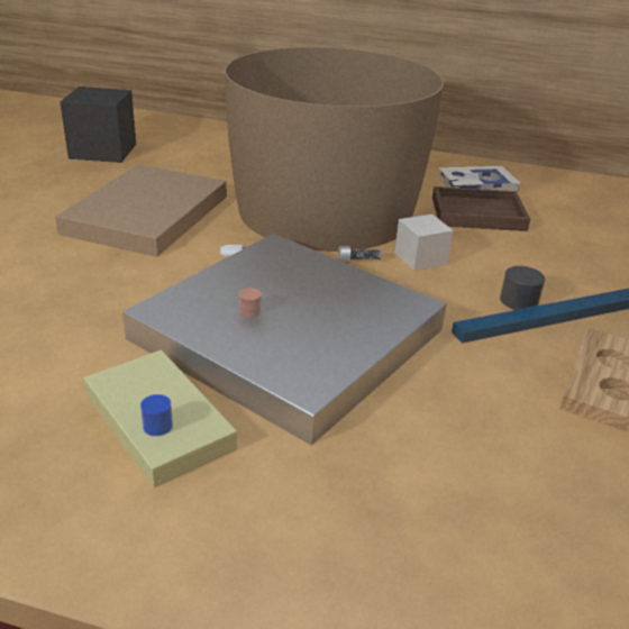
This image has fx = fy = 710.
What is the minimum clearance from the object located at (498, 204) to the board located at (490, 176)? ~0.6 inches
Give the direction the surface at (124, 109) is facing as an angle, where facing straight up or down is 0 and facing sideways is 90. ~90°
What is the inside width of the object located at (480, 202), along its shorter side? ~2.9 inches
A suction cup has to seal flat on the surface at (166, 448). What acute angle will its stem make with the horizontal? ~90°
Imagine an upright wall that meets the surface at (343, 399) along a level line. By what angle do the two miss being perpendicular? ~89°
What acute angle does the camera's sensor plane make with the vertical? ~33°
